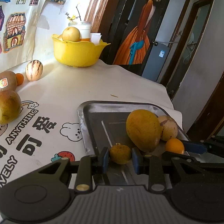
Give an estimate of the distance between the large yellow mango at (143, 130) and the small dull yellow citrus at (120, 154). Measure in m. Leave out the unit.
0.057
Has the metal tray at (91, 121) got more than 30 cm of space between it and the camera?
No
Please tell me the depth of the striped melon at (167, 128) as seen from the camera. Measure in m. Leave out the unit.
0.204
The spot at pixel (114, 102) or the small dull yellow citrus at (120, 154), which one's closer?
small dull yellow citrus at (120, 154)
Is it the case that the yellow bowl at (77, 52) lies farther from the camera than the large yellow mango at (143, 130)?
Yes
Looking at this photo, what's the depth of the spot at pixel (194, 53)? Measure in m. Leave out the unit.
1.209
